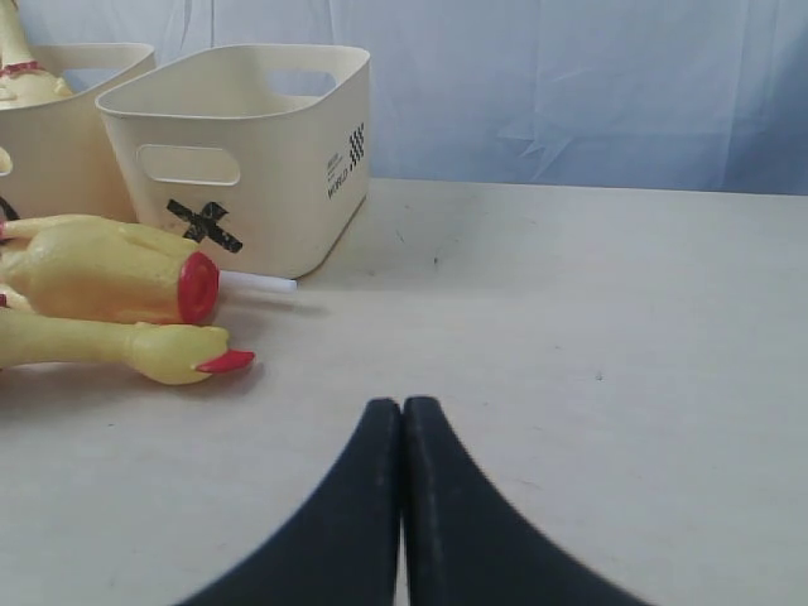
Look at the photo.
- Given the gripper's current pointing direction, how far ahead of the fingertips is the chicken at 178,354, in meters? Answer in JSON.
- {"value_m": 0.246}
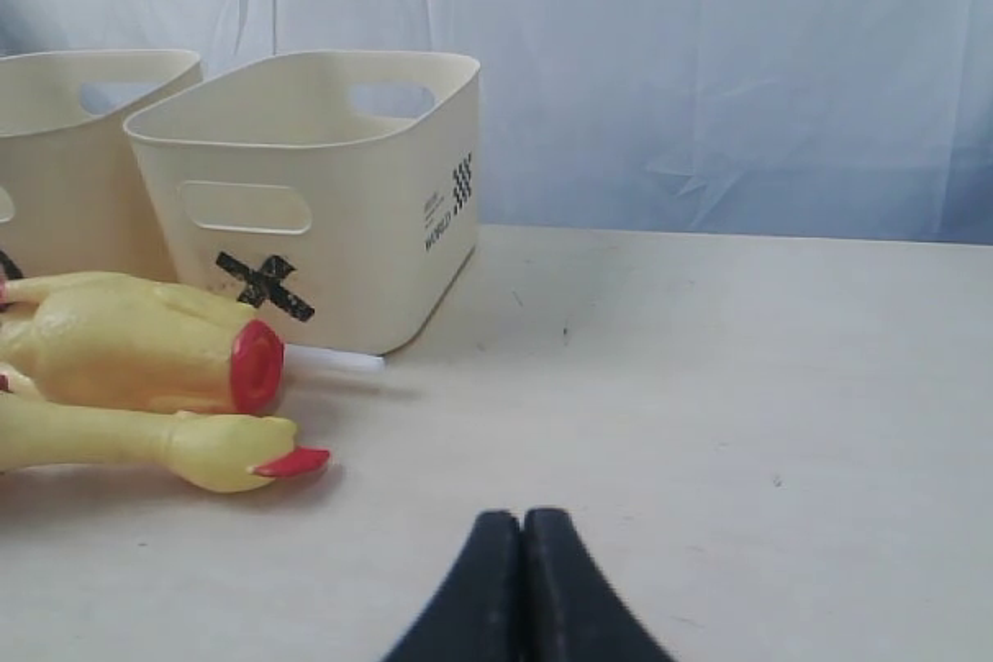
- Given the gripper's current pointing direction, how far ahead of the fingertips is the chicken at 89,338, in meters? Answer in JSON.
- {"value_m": 0.288}
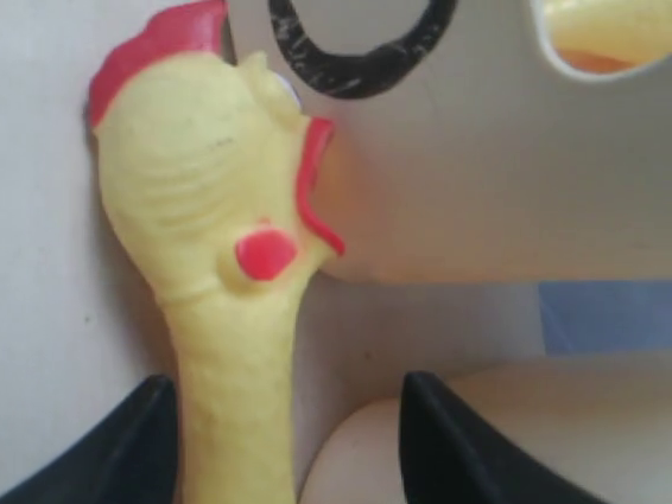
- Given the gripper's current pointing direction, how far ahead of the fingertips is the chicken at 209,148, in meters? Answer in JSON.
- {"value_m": 0.027}
